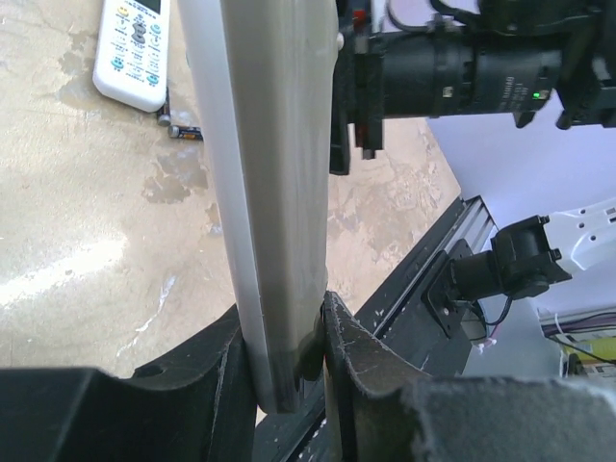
The z-distance from the camera to the point at [342, 50] is 20.8cm.
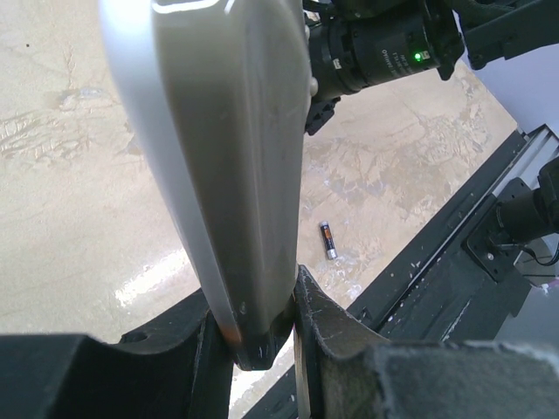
The z-distance from the camera to the point at [27, 208] is 29.0cm.
